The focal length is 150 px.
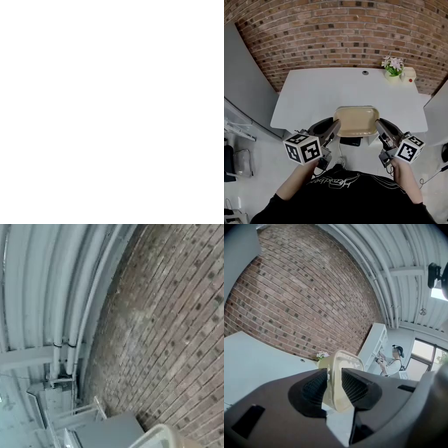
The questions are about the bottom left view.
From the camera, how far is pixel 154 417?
1.04 metres

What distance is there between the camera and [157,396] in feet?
3.33

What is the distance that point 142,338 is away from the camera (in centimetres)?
118.3

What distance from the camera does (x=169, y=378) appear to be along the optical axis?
0.92 metres

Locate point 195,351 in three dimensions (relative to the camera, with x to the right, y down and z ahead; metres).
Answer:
(0.446, 0.065, 0.756)

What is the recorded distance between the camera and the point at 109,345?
65.24 inches

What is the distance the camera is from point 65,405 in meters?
2.69

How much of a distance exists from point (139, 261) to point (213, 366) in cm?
100.2

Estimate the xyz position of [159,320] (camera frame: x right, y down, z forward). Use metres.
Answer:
(0.303, -0.114, 1.027)

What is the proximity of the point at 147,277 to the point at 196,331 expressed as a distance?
597 millimetres

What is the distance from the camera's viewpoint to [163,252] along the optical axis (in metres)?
1.03

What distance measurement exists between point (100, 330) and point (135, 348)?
0.70 meters

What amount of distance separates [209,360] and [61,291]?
52.45 inches

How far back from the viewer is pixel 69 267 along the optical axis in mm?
1380

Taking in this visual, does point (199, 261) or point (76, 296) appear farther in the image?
point (76, 296)

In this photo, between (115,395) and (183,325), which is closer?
(183,325)

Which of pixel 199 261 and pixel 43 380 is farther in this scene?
pixel 43 380

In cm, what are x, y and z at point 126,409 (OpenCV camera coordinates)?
(10.9, 70.3, 139.6)

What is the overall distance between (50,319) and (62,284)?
0.75m

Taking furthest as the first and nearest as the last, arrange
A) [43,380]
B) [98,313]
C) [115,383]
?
[43,380] → [98,313] → [115,383]

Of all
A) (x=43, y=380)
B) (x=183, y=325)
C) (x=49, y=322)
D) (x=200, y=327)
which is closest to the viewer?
(x=200, y=327)

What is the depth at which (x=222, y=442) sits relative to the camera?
0.53 meters

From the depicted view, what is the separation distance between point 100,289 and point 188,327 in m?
1.12
